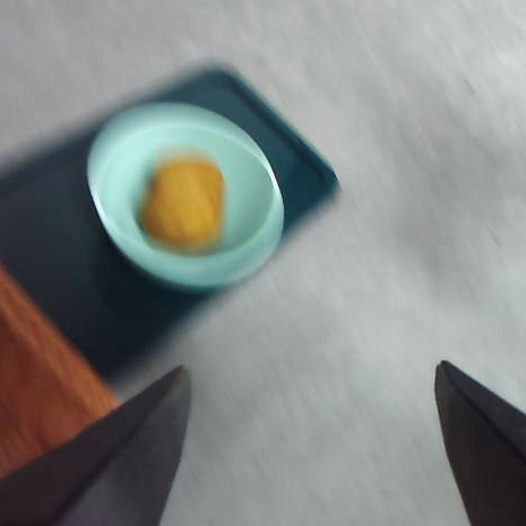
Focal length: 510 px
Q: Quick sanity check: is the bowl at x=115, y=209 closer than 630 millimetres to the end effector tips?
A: Yes.
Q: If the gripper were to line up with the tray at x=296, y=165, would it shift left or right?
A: left
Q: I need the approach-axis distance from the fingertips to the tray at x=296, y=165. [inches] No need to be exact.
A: 14
